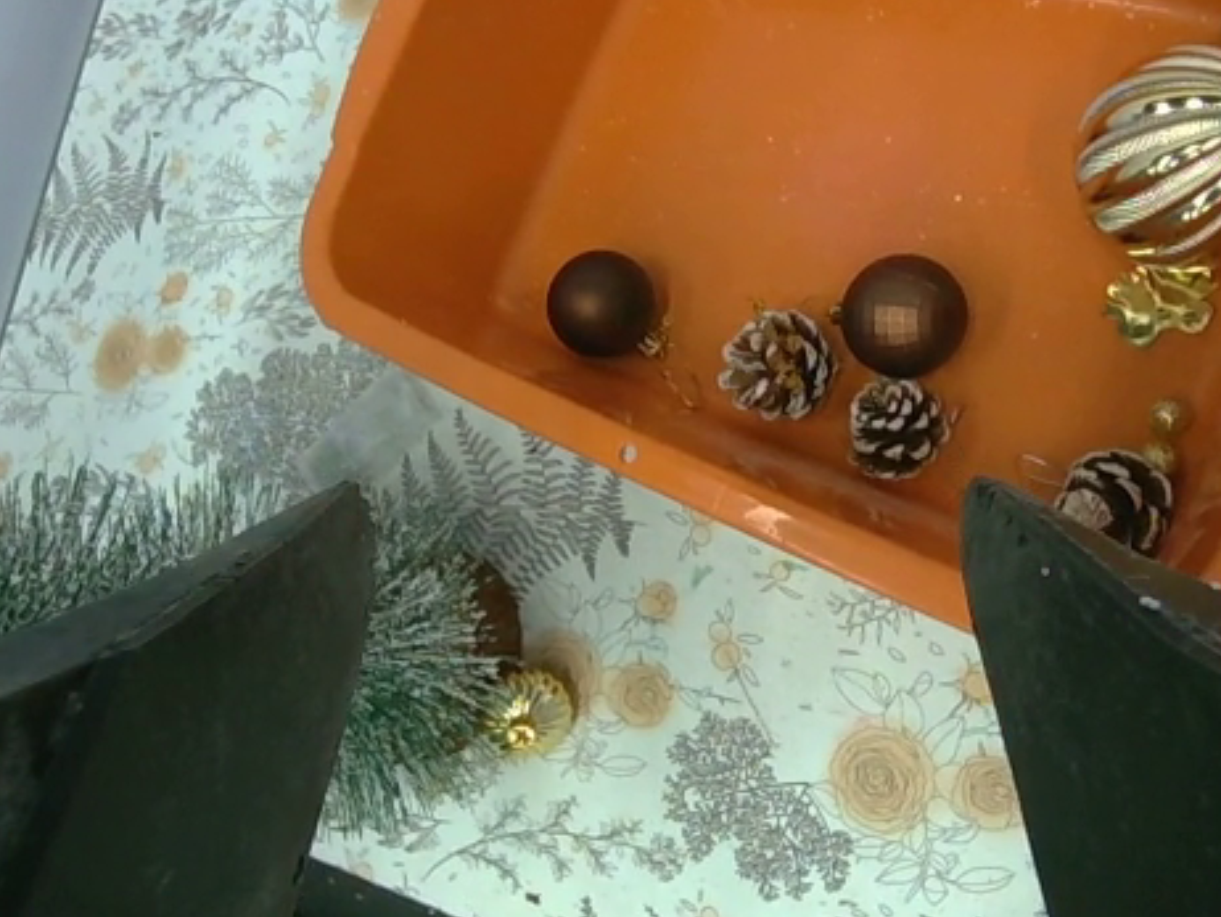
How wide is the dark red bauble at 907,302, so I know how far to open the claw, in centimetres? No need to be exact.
5 cm
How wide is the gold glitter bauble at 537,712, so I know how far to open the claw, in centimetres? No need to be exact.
3 cm
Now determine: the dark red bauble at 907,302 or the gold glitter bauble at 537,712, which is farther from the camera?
The gold glitter bauble
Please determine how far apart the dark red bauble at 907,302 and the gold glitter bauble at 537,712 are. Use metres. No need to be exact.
0.23 m
